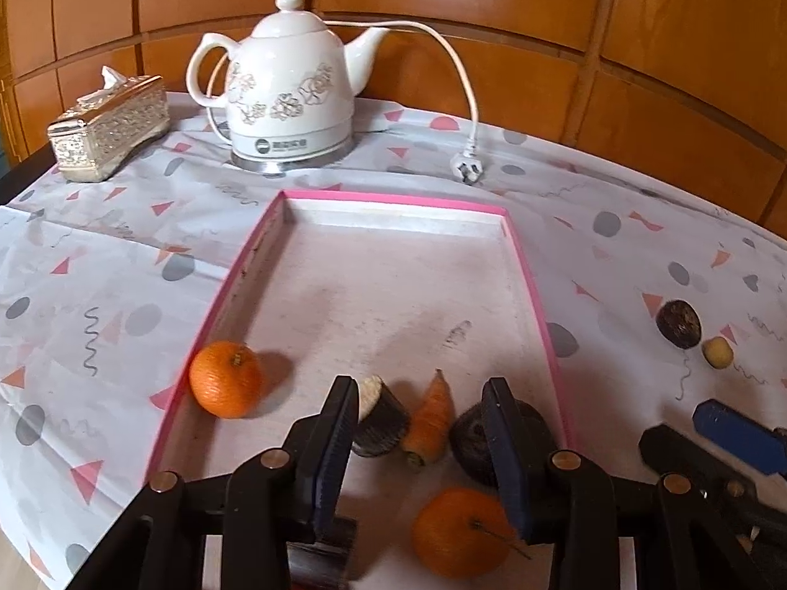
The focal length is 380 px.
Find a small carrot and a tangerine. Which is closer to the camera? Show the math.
Small carrot: at (431, 420), depth ≈ 17.0 cm
Tangerine: at (460, 532), depth ≈ 11.8 cm
Comparison: 11.8 < 17.0
Closer: tangerine
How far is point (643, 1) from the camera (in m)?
0.31
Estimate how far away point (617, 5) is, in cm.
32.4
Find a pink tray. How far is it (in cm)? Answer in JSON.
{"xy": [411, 287], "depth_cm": 25.9}
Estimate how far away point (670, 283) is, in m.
0.32
